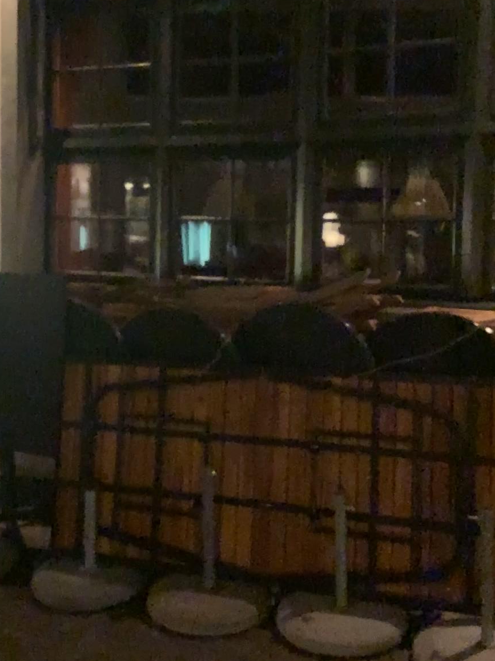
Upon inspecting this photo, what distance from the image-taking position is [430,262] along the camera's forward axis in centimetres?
467

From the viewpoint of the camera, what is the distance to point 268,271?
15.2 feet

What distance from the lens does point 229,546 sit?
353cm

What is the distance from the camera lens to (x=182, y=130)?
477cm

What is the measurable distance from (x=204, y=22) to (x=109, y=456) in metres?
2.31

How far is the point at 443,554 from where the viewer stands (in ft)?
10.7

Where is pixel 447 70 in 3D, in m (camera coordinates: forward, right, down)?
(4.18, 0.92, -1.19)

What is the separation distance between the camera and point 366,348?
11.2 ft

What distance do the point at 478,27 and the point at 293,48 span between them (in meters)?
0.89

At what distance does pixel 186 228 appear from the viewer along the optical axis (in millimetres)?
4815

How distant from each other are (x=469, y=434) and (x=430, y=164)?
62.0 inches

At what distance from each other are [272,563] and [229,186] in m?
2.02

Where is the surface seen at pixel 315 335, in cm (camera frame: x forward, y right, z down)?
(352, 26, 2)

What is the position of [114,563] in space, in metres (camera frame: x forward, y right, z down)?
(3.64, -0.52, 0.91)

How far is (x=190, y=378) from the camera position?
359 cm

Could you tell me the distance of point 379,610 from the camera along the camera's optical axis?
10.7ft
